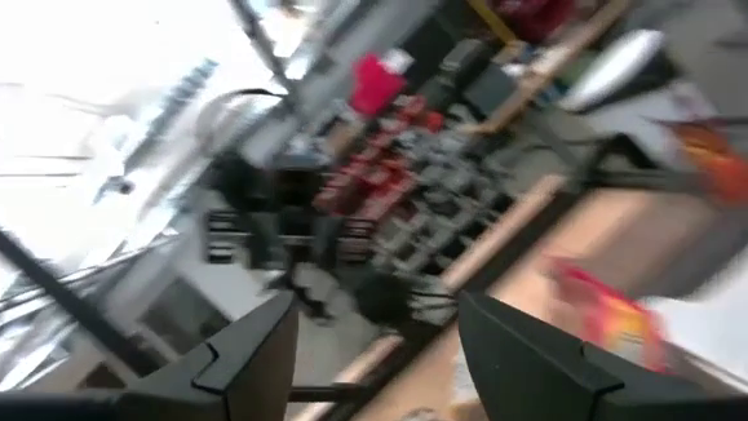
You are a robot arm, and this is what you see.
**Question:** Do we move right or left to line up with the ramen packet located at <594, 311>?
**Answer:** right

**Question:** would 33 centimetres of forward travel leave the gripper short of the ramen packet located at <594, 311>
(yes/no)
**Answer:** no

